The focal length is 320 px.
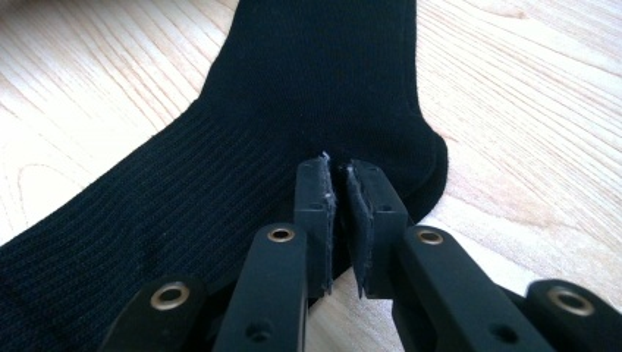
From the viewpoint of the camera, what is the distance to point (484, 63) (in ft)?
0.496

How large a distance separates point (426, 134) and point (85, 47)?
0.158 meters

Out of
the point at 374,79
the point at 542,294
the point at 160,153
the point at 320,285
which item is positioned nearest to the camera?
the point at 542,294

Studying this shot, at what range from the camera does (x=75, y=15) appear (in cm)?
15.8

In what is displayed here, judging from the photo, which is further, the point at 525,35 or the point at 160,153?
the point at 525,35

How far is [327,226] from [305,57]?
3.58 inches

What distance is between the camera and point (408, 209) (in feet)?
0.326

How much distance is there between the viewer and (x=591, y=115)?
13.9 cm

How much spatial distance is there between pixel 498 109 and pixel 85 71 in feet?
0.606

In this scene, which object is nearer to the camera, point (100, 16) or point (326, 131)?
point (326, 131)

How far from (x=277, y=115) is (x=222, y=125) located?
2.1 centimetres

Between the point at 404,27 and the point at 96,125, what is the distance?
14.7 centimetres

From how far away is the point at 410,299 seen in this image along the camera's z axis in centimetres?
6.7

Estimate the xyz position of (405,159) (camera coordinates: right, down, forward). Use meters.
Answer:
(0.033, -0.006, 0.109)

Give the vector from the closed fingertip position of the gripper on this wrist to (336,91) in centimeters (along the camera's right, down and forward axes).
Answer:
(0.2, -4.3, 1.6)

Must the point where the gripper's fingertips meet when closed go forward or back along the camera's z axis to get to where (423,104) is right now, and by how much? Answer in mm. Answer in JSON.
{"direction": "forward", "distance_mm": 24}

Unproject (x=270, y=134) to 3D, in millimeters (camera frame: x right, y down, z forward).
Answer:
(-14, -15, 115)

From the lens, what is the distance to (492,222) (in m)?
0.116

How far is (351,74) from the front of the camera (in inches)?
5.33

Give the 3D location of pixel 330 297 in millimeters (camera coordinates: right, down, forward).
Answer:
(7, 39, 103)

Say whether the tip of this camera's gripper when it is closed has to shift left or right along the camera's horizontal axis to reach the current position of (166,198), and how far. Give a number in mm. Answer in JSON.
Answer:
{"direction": "left", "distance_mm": 53}

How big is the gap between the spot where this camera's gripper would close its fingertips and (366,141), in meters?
0.024

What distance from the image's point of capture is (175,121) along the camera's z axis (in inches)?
4.78

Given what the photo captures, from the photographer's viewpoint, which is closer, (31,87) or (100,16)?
(31,87)

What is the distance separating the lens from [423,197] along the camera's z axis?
0.102 meters

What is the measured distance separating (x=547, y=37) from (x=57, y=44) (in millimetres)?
241

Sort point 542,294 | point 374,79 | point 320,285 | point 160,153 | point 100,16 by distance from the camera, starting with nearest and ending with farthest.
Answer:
point 542,294, point 320,285, point 160,153, point 374,79, point 100,16
